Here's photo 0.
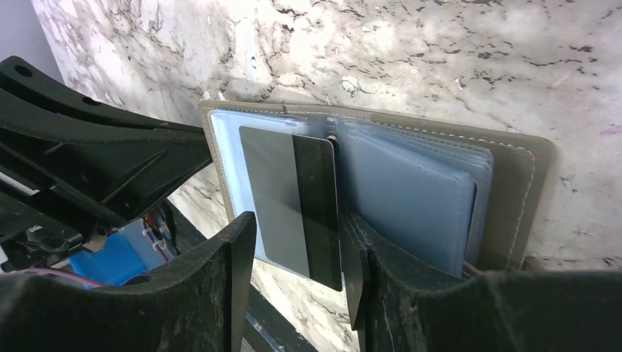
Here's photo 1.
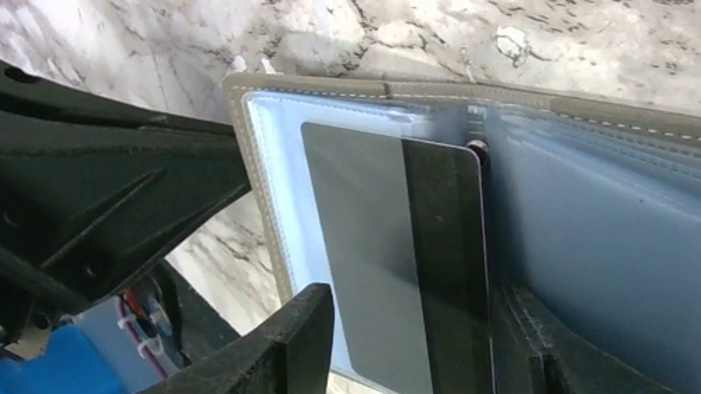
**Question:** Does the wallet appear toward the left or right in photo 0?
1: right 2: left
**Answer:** 1

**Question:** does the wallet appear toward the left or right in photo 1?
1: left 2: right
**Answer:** 2

